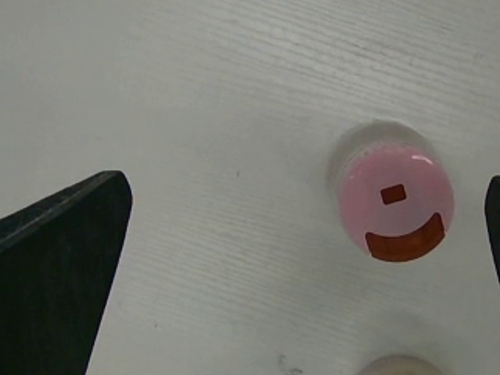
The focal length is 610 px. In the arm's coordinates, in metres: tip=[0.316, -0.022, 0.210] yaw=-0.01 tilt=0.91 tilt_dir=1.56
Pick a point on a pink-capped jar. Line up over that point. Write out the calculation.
Pink-capped jar: at (393, 206)
Spot straight below the gripper: (319, 158)
Error right in the picture ≈ 0.031 m
Error up in the picture ≈ -0.015 m
Picture right, in the arm's axes = (cos(yaw), sin(yaw)) = (cos(-0.01), sin(-0.01)) = (1.000, -0.010)
Picture up, in the arm's axes = (-sin(yaw), cos(yaw)) = (0.010, 1.000)
Move = error right × picture right + error up × picture up = 0.031 × (1.000, -0.010) + (-0.015) × (0.010, 1.000) = (0.031, -0.015) m
New position = tip + move = (0.316, -0.022) + (0.031, -0.015) = (0.347, -0.037) m
Distance to move = √(0.031² + (-0.015)²) = 0.034 m
Lined up already (within 0.02 m)? 0.034 ≥ 0.02, so no
